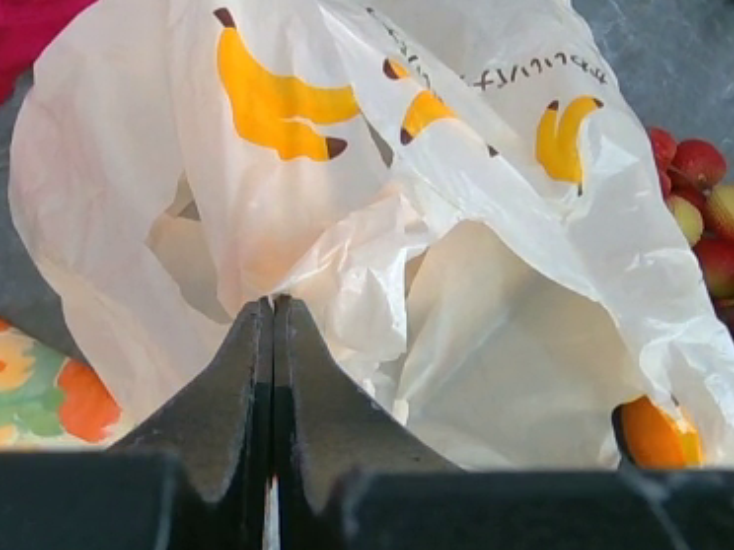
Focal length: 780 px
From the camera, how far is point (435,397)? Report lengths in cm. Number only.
30.9
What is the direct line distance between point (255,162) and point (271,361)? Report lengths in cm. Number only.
7.4
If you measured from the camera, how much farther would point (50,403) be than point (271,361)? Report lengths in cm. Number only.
23.8
